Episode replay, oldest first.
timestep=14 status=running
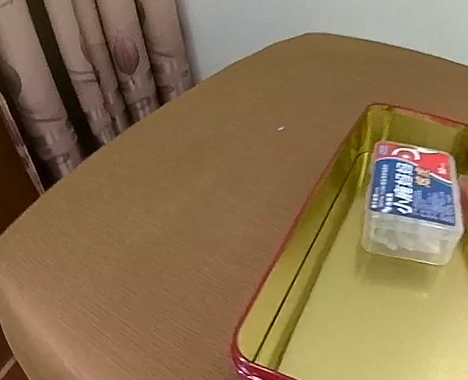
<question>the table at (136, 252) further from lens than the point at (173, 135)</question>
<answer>No.</answer>
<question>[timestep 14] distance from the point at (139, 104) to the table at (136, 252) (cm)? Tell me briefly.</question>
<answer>Approximately 62.6 cm.</answer>
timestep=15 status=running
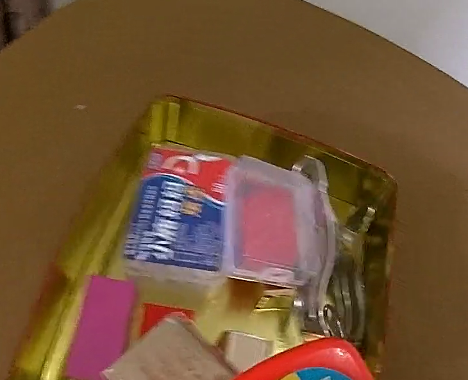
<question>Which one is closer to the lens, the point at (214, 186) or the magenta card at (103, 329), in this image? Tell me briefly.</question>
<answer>I'd say the magenta card at (103, 329).</answer>
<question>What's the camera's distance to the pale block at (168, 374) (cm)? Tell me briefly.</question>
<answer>The pale block at (168, 374) sits about 14.8 cm away.</answer>
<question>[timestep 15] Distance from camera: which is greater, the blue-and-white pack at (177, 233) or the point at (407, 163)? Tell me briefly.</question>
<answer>The farther one is the point at (407, 163).</answer>
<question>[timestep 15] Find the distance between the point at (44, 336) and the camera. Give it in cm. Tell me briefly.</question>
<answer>About 19.2 cm from the camera.</answer>
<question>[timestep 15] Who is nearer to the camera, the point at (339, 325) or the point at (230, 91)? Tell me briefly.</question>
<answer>Pretty sure it's the point at (339, 325).</answer>
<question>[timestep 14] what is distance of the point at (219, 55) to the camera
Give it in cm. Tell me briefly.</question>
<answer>The camera is 84.0 cm from the point at (219, 55).</answer>
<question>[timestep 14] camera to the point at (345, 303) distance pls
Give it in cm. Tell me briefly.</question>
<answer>It's 21.8 cm away.</answer>
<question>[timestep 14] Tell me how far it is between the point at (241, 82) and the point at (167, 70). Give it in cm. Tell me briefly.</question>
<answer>It's about 41.7 cm.</answer>
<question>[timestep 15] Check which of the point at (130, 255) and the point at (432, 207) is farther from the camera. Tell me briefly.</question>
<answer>The point at (432, 207), by depth.</answer>
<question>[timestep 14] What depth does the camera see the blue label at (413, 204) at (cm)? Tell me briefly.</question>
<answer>Depth: 22.0 cm.</answer>
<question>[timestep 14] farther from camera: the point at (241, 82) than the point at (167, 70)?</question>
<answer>No.</answer>
